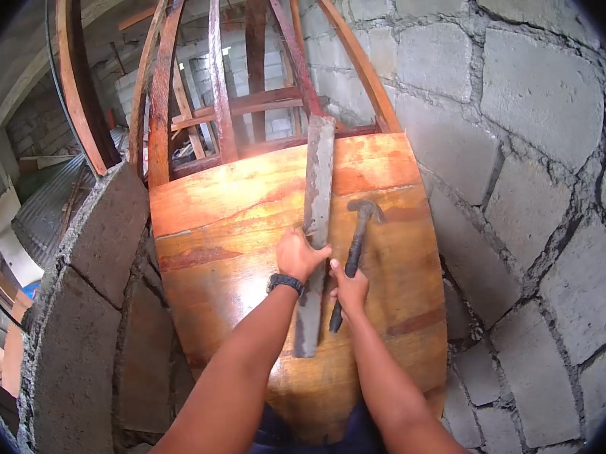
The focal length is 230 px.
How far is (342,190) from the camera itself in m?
0.624

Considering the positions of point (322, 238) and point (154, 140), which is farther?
point (154, 140)

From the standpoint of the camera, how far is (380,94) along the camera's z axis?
654 millimetres

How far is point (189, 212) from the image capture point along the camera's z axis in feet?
2.029

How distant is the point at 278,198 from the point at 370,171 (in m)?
0.267

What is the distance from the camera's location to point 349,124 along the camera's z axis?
1.080m

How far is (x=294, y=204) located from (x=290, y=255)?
16.8 centimetres

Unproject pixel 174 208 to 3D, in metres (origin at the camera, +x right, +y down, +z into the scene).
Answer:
(-0.382, -0.056, 0.617)

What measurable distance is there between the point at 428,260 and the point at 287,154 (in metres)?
0.507

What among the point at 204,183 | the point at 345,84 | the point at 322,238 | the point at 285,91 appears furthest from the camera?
the point at 285,91

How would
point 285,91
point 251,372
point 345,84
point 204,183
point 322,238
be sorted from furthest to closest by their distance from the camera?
point 285,91
point 345,84
point 204,183
point 322,238
point 251,372

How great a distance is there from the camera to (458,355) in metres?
0.543

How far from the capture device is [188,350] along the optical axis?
57.3cm

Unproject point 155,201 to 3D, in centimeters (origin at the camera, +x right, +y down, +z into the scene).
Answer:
(-46.0, -8.3, 62.2)

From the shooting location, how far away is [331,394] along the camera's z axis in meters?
0.582

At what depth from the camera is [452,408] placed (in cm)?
51.5

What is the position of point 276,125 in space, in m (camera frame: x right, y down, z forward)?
(-0.406, -1.568, 3.340)

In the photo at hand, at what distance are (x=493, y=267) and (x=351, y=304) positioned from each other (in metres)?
0.345

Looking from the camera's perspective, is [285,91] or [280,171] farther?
[285,91]

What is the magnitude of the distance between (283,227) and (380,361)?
40.2 centimetres

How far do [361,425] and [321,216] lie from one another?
0.607 m

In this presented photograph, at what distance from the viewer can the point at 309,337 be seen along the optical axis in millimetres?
542
